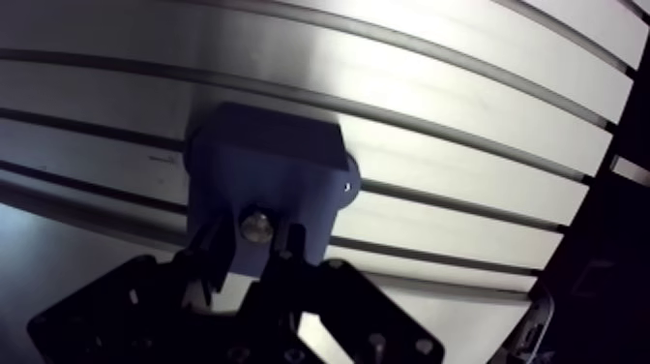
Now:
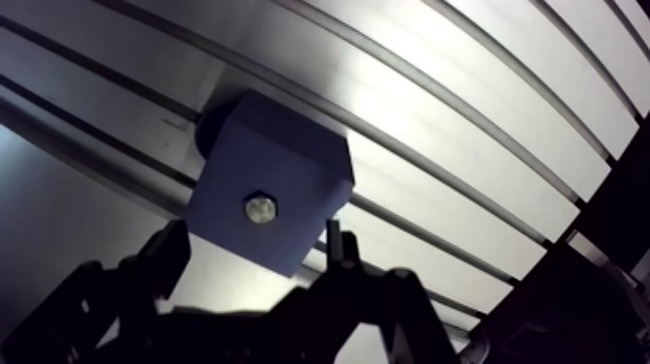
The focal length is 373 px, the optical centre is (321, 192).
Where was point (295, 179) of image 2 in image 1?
[284, 183]
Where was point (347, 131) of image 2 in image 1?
[339, 116]
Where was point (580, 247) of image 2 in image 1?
[626, 171]
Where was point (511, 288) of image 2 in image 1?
[561, 235]
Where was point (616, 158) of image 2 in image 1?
[635, 67]
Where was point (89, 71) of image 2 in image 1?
[68, 131]
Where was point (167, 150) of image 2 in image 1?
[164, 186]
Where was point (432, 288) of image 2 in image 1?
[478, 258]
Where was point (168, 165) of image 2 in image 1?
[170, 200]
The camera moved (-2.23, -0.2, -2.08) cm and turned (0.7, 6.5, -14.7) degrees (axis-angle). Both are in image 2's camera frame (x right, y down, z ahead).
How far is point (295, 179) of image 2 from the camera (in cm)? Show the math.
Match in image 1: (284, 183)
Lens distortion: small
Without the rotation = (284, 183) rotated by (-0.7, -6.5, 14.7) degrees = (244, 173)
Disparity in x = 244 - 295 = -51 px
Pixels from centre = 244 - 321 = -77 px
Depth = (focal length * move right - pixels from centre * move ahead) / disparity = (373 * (-2.23) - (-77) * (-2.08)) / (-51) = (-831.79 - 160.16) / (-51) = -991.95 / (-51) = 19.4 cm
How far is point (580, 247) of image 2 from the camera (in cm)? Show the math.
Match in image 1: (626, 171)
Lens distortion: too large to triangulate
Depth: about 149.7 cm
